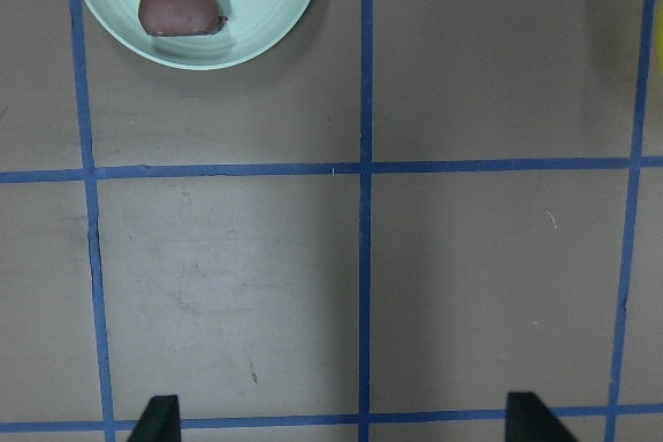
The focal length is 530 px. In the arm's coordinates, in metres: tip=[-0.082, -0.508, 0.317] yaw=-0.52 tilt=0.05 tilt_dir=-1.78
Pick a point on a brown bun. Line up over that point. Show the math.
Brown bun: at (182, 6)
Going straight down, the gripper lands at: (306, 223)
Gap right in the image ≈ -0.095 m
Gap up in the image ≈ 0.177 m
Image right, in the arm's axes = (cos(yaw), sin(yaw)) = (cos(-0.52), sin(-0.52)) = (0.868, -0.497)
Image up, in the arm's axes = (-sin(yaw), cos(yaw)) = (0.497, 0.868)
Move = gap right × image right + gap up × image up = -0.095 × (0.868, -0.497) + 0.177 × (0.497, 0.868) = (0.006, 0.201) m
Goal = tip + move = (-0.082, -0.508) + (0.006, 0.201) = (-0.076, -0.307) m
Length of the move = √(0.006² + 0.201²) = 0.201 m
Lined up to begin with (within 0.02 m)? 0.201 ≥ 0.02, so no
